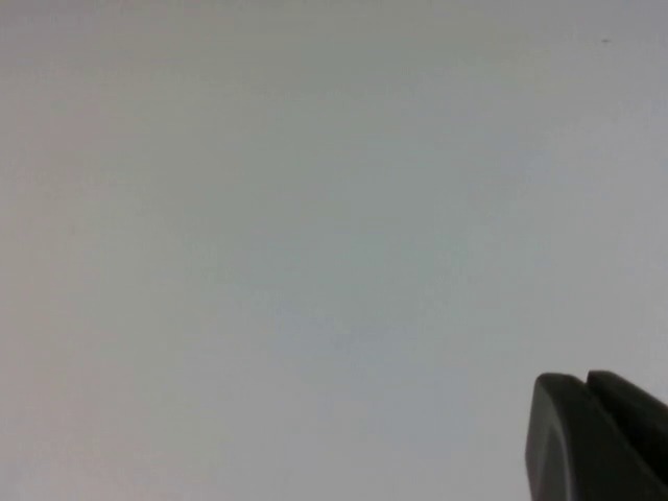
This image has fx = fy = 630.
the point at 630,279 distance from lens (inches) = 15.2
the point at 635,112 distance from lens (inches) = 16.1
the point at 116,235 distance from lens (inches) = 16.4
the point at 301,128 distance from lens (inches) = 16.6
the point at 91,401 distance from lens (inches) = 15.5
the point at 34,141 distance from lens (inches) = 17.1
